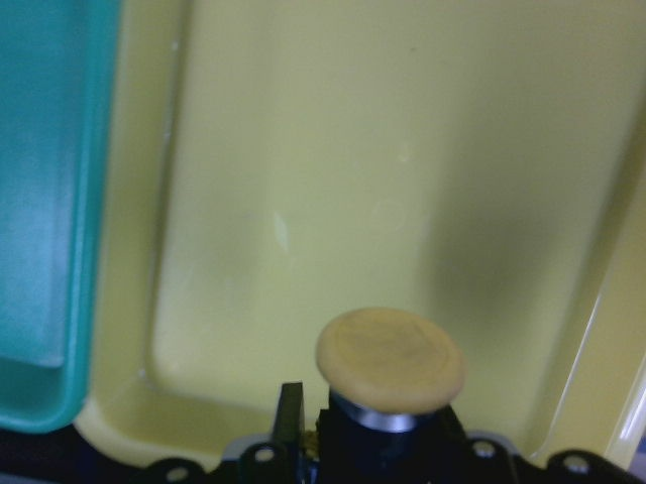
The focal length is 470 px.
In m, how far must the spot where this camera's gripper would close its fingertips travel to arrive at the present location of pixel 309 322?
0.068

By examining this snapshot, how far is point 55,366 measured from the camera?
8.95 inches

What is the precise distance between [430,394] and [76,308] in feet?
0.513

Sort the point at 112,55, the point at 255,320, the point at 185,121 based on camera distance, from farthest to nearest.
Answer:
the point at 255,320 → the point at 185,121 → the point at 112,55

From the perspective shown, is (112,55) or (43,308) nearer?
(112,55)

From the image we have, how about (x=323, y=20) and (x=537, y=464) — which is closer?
(x=323, y=20)

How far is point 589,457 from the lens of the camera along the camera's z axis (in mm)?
104

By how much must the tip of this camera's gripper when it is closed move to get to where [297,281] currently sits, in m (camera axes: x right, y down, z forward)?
(-0.025, -0.039, 0.058)

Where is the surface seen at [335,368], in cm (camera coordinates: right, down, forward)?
(0.3, 3.5, 12.8)

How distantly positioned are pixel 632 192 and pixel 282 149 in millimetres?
152

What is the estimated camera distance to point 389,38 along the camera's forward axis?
0.192m

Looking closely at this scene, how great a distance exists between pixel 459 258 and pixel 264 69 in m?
0.119

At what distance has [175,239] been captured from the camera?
0.710 ft

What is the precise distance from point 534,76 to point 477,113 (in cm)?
2.7

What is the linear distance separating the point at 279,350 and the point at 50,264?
11.6 cm

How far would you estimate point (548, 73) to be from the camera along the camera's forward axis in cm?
19.3

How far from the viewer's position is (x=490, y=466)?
10.5 cm

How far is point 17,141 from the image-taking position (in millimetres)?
210

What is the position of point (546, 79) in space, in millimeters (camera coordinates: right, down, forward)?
(92, -67, 194)

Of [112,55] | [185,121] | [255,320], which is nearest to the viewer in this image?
[112,55]

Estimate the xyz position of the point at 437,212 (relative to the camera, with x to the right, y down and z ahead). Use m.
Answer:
(0.050, -0.013, 0.208)

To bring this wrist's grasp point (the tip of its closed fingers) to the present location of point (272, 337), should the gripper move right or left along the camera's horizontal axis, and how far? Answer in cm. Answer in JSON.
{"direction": "left", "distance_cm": 3.7}

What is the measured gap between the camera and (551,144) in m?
0.200

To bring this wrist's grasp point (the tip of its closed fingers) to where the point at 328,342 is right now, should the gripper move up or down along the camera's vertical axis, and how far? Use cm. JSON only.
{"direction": "up", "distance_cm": 2.9}

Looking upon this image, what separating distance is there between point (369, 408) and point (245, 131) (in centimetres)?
13.2

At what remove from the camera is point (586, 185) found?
20.4 centimetres
